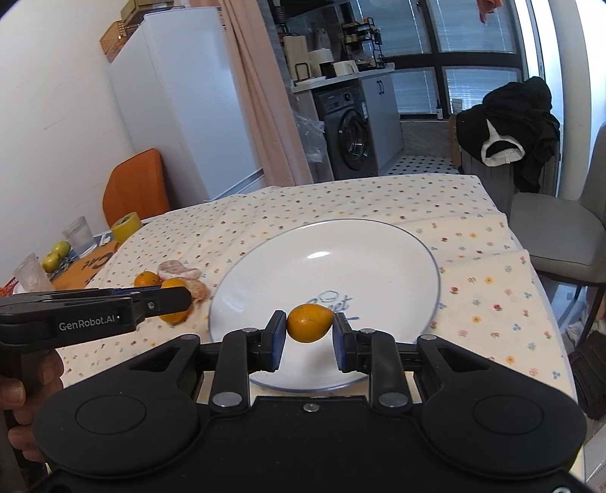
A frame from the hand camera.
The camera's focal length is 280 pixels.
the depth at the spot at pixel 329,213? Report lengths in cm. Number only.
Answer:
41.6
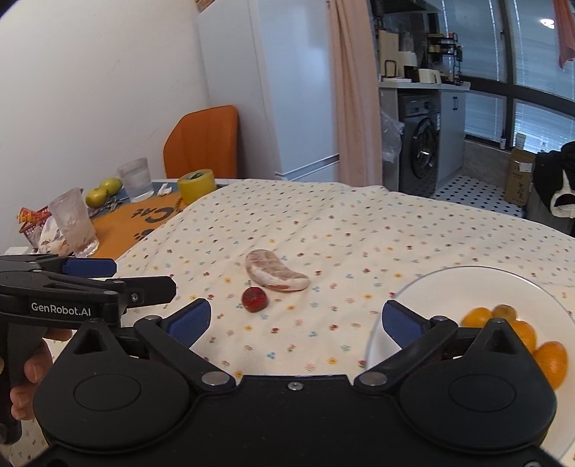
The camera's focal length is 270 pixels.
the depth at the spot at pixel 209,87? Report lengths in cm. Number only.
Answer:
111.9
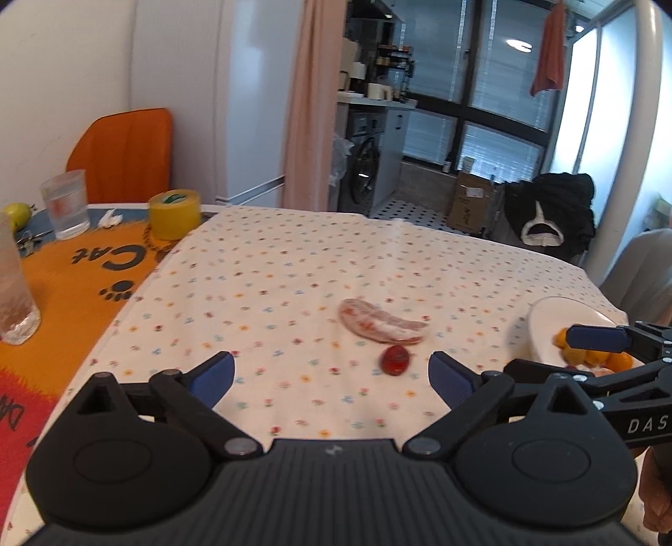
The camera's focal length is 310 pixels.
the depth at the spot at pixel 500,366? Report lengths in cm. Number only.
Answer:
26.1
